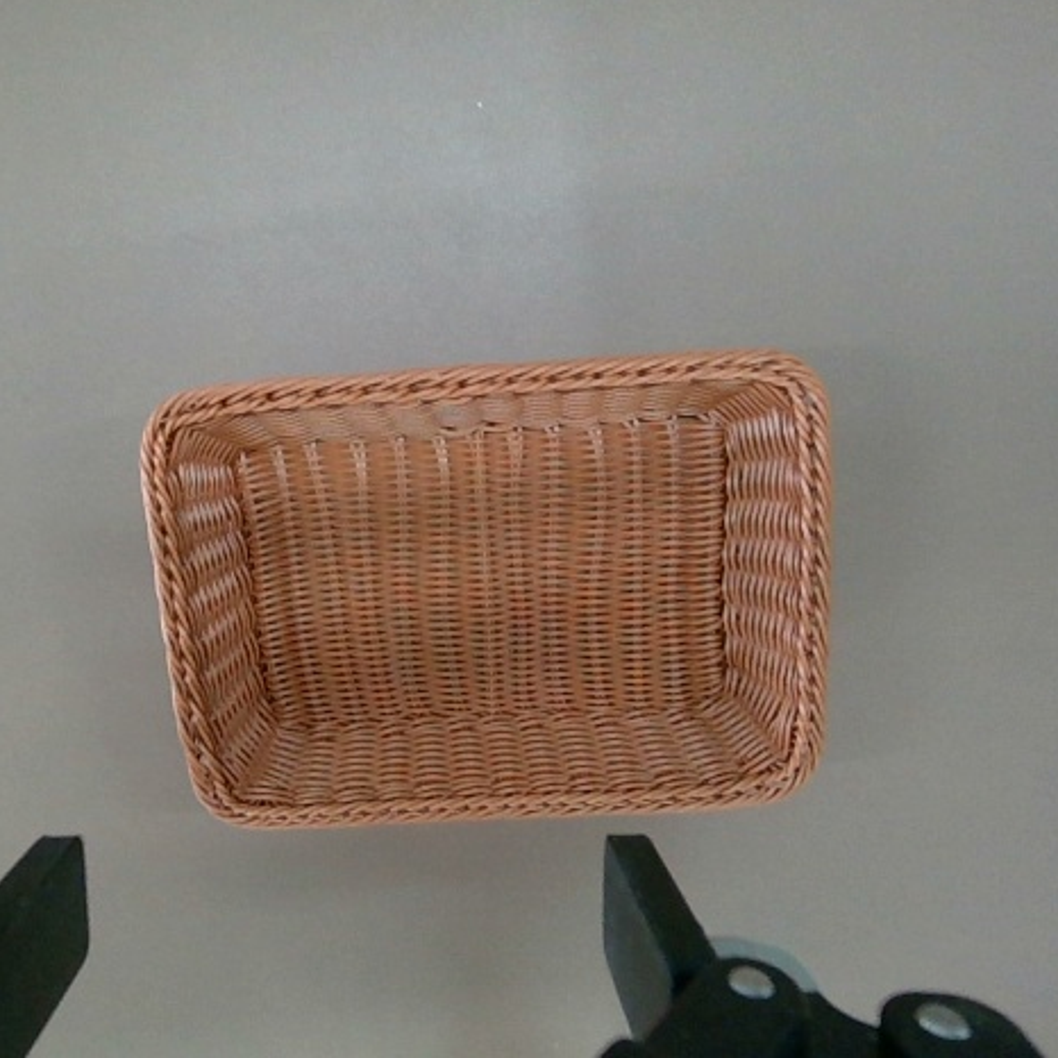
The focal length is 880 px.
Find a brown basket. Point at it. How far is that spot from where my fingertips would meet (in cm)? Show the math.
Where the fingertips would meet: pixel (346, 855), depth ≈ 16.4 cm
Brown basket: pixel (473, 591), depth ≈ 50.3 cm
Ahead = object depth − fingertip depth = 50.3 − 16.4 = 33.9 cm
Right of the fingertips ≈ 5.1 cm
Down from the fingertips ≈ -2.3 cm
Total distance = √(ahead² + right² + down²) = √(33.9² + 5.1² + (-2.3)²) = 34.4 cm
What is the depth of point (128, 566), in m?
0.507
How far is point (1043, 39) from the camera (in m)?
0.435
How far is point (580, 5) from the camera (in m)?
0.441
